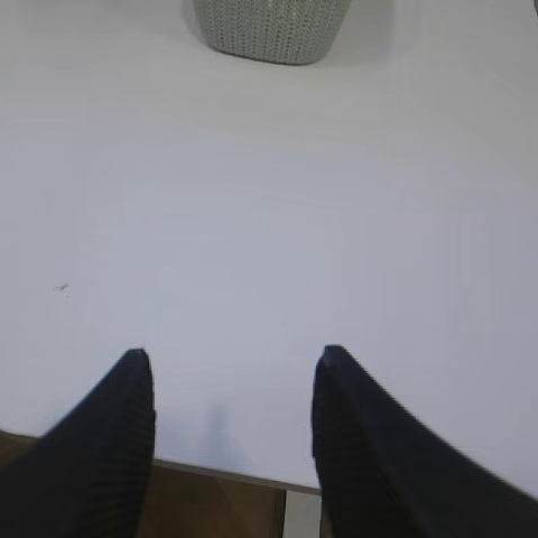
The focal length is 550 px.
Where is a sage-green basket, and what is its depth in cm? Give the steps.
Pixel: (293, 33)
Endpoints: (203, 32), (337, 32)
Span in pixels = 337 − 203 = 134 px
Actual span ≈ 12.5 cm
Depth = focal length × actual span / span in pixels = 550 × 12.5 / 134 = 51.3 cm
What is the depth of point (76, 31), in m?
0.535
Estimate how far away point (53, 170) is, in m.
0.433
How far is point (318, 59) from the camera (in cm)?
53.3
